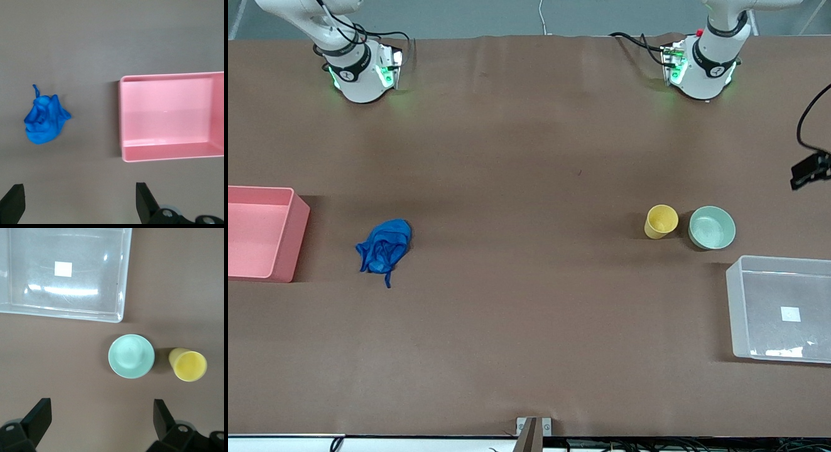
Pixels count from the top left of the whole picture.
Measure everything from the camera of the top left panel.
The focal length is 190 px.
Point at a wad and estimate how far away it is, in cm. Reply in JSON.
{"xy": [45, 119], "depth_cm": 58.0}
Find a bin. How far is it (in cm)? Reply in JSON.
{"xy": [170, 152], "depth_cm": 58.0}
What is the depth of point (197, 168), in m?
0.651
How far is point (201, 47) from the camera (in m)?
0.579
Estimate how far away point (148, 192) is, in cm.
13.0
